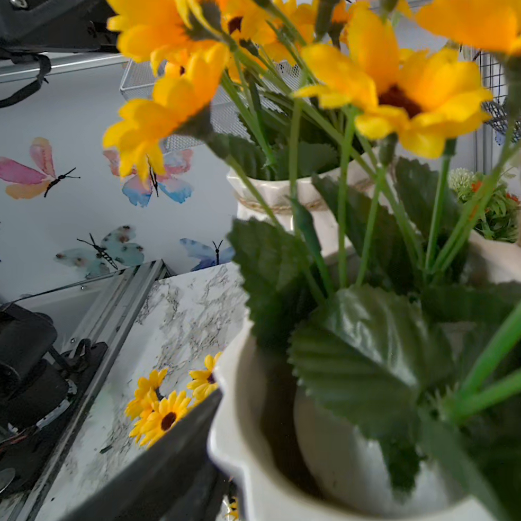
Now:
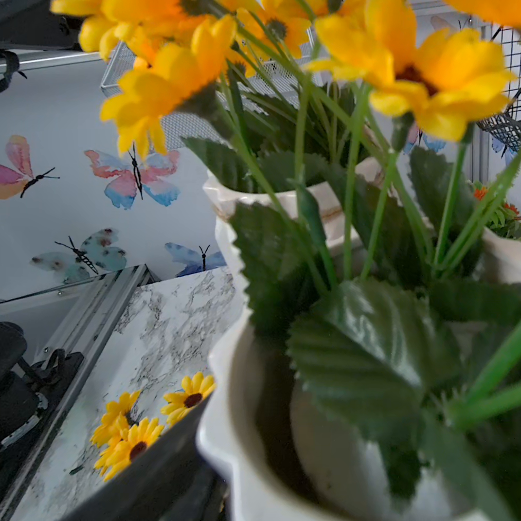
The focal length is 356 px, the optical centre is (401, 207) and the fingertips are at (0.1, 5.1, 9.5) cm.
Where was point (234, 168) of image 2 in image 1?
[254, 160]
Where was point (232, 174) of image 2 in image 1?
[251, 165]
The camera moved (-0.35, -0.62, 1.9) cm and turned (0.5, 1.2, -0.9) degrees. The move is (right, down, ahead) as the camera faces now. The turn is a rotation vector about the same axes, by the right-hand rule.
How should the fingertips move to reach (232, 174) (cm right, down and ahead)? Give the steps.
Same point in image 1: (251, 165)
Lens distortion: small
With the camera's turn undone = (251, 165) rotated by (-0.5, -1.2, 0.9) degrees = (243, 165)
Disparity in x = 243 − 232 = 11 px
Pixels from centre = 243 − 401 = -158 px
Depth = (focal length × move right − pixels from centre × move ahead) ÷ disparity = (356 × (-0.35) − (-158) × 1.9) ÷ 11 = (-124.6 − (-300.2)) ÷ 11 = 175.6 ÷ 11 = 16.0 cm
Right of the camera = (x − centre x) × depth ÷ focal length = (232 − 401) × 16.0 ÷ 356 = -7.6 cm
Down from the camera = (y − centre y) × depth ÷ focal length = (174 − 207) × 16.0 ÷ 356 = -1.5 cm
From the fingertips = (right, down, depth) − fingertips = (-7.6, -1.5, 16.0) − (0.1, 5.1, 9.5) = (-7.7, -6.6, 6.5) cm
Is that point where the fingertips would close? no
